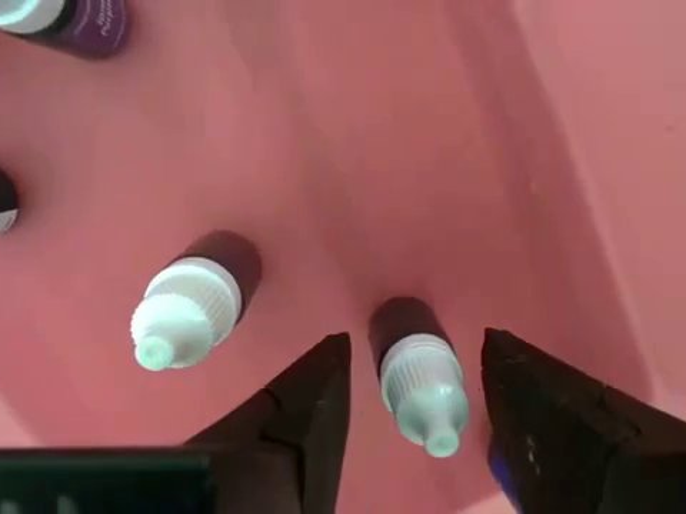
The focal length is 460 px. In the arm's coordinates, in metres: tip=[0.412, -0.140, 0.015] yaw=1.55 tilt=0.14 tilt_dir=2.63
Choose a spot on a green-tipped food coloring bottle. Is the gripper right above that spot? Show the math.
Green-tipped food coloring bottle: pixel (419, 386)
Spot straight below the gripper: (412, 342)
Offset right in the picture ~ -0.002 m
Offset up in the picture ~ 0.002 m
Picture right, in the arm's axes = (cos(yaw), sin(yaw)) = (cos(1.55), sin(1.55)) = (0.021, 1.000)
Picture up, in the arm's axes = (-sin(yaw), cos(yaw)) = (-1.000, 0.021)
Move = offset right * picture right + offset up * picture up = -0.002 * (0.021, 1.000) + 0.002 * (-1.000, 0.021) = (-0.002, -0.002) m
New position = tip + move = (0.412, -0.140) + (-0.002, -0.002) = (0.410, -0.142) m
Distance to move = sqrt((-0.002)**2 + (-0.002)**2) = 0.003 m
Lined up (within 0.02 m)? 0.003 < 0.02, so yes
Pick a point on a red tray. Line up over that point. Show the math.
Red tray: pixel (652, 170)
Spot straight below the gripper: (412, 342)
Offset right in the picture ~ 0.065 m
Offset up in the picture ~ 0.038 m
Picture right, in the arm's axes = (cos(yaw), sin(yaw)) = (cos(1.55), sin(1.55)) = (0.021, 1.000)
Picture up, in the arm's axes = (-sin(yaw), cos(yaw)) = (-1.000, 0.021)
Move = offset right * picture right + offset up * picture up = 0.065 * (0.021, 1.000) + 0.038 * (-1.000, 0.021) = (-0.037, 0.066) m
New position = tip + move = (0.412, -0.140) + (-0.037, 0.066) = (0.375, -0.074) m
Distance to move = sqrt((-0.037)**2 + 0.066**2) = 0.076 m
Already lined up (within 0.02 m)? 0.076 >= 0.02, so no
